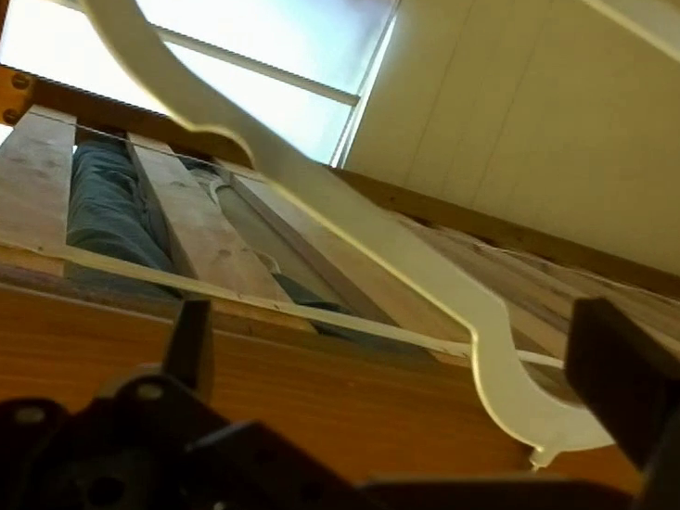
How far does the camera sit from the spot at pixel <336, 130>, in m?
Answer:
1.481 m
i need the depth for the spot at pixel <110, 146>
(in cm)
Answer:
104.9 cm
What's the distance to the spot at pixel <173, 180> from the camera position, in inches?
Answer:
33.0 in
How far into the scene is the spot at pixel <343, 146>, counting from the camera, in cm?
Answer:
149.0 cm
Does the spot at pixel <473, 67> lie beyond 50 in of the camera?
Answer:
yes
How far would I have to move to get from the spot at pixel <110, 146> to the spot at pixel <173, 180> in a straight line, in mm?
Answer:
274 mm
